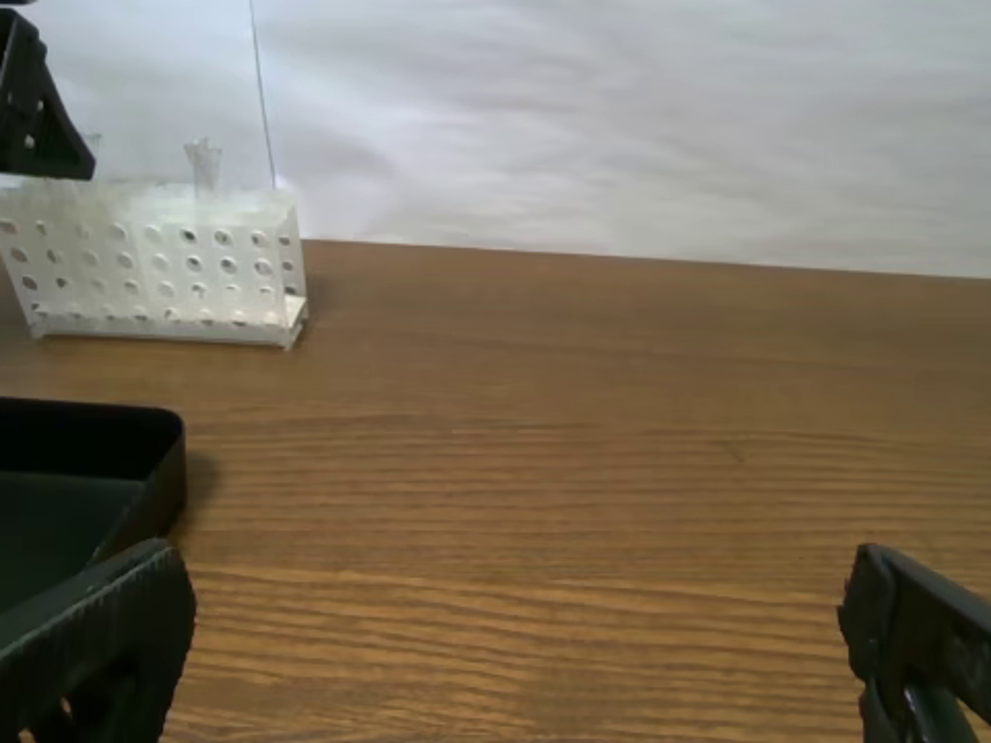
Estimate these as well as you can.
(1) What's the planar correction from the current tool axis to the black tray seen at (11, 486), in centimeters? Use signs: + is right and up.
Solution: -25.8, -13.4
